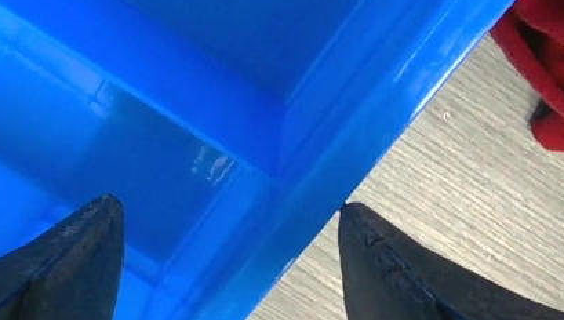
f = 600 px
What's the depth of the spot at (215,297) in this frame?
[A] 0.139 metres
[B] 0.064 metres
[C] 0.299 metres
[A]

What's the depth of the spot at (512,53) in this frame?
[A] 0.172 metres
[B] 0.344 metres
[C] 0.043 metres
[D] 0.086 metres
[A]

What's the depth of the spot at (77,20) in this frame?
[A] 0.156 metres
[B] 0.318 metres
[A]

What's the depth of the spot at (494,265) in this frame?
[A] 0.127 metres
[B] 0.233 metres
[B]

What's the depth of the spot at (77,108) in this frame?
[A] 0.083 metres
[B] 0.212 metres
[C] 0.132 metres
[B]

What's the depth of the spot at (141,181) in this frame?
[A] 0.454 metres
[B] 0.221 metres
[C] 0.933 metres
[D] 1.917 metres
[B]

